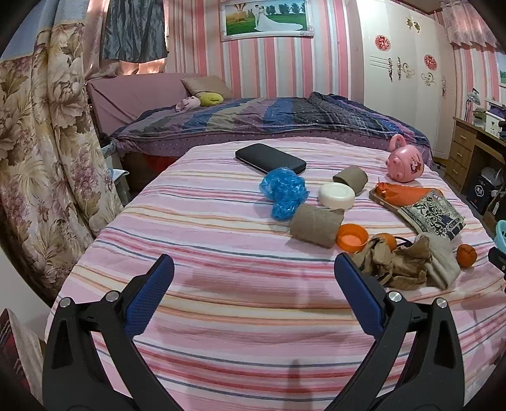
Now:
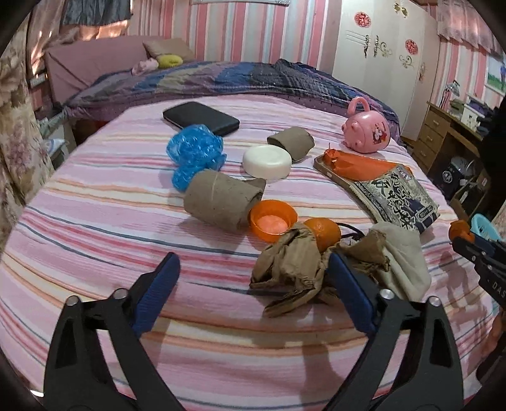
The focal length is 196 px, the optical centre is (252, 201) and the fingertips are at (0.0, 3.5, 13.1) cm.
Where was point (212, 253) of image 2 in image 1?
[315, 261]
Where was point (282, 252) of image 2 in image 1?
[369, 252]
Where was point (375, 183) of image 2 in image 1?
[415, 206]
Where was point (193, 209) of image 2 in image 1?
[297, 233]
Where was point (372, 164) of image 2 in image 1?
[412, 191]
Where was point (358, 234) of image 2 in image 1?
[407, 243]
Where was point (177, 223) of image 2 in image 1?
[284, 243]
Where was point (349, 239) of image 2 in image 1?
[402, 246]
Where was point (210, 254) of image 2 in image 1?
[315, 263]
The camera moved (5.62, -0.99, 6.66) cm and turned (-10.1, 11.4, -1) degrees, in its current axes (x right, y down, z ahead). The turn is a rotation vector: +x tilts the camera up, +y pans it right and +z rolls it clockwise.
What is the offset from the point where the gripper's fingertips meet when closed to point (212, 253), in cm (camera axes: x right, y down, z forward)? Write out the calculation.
In image 1: (315, 261)
Lens distortion: too large to triangulate
Depth ≈ 14.5 cm
Right of the camera ≈ -3.1 cm
Down from the camera ≈ 4.0 cm
From the fingertips = (right, down, depth) − fingertips = (-3.1, 4.0, 14.5) − (0.0, 3.5, 13.1) = (-3.1, 0.5, 1.4) cm
Between the fingers? maybe
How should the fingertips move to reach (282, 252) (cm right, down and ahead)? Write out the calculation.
In image 1: (369, 252)
Lens distortion: too large to triangulate
Depth ≈ 10.8 cm
Right of the camera = (x − centre x) × depth / focal length = (282 − 252) × 10.8 / 196 = 1.7 cm
Down from the camera = (y − centre y) × depth / focal length = (252 − 201) × 10.8 / 196 = 2.8 cm
From the fingertips = (right, down, depth) − fingertips = (1.7, 2.8, 10.8) − (0.0, 3.5, 13.1) = (1.7, -0.7, -2.3) cm
Between the fingers? maybe
